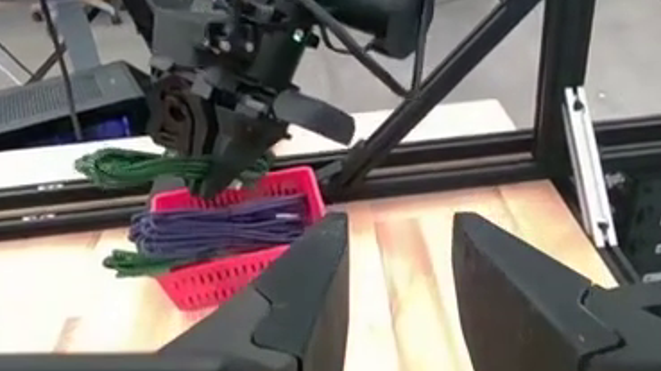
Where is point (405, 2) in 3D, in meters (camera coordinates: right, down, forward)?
(0.050, -0.121, 0.374)

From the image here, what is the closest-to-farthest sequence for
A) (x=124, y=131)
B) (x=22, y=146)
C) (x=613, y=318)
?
(x=613, y=318) → (x=22, y=146) → (x=124, y=131)

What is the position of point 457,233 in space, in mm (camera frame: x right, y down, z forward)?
(22, 8, 101)

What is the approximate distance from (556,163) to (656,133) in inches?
5.36

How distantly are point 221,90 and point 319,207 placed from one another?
0.495 feet

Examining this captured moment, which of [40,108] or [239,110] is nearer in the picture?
[239,110]

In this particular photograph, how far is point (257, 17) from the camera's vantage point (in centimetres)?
38.9

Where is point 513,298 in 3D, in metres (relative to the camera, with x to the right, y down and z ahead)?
(0.024, 0.015, 0.077)

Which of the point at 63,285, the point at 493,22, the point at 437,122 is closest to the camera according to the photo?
the point at 493,22

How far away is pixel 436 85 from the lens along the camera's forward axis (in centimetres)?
54.1

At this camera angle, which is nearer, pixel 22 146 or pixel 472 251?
pixel 472 251

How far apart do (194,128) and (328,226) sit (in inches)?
13.88

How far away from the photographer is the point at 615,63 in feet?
8.879

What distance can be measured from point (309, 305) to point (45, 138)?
1301mm

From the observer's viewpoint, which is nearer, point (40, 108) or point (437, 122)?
point (437, 122)

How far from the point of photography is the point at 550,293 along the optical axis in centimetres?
7.3

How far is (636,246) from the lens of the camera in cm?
65.7

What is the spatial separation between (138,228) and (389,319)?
22.0 centimetres

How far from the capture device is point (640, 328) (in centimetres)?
6.3

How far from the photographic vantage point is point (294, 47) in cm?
40.0

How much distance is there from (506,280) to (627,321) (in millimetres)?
17

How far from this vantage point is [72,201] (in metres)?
0.647

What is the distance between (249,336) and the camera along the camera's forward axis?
0.208 feet
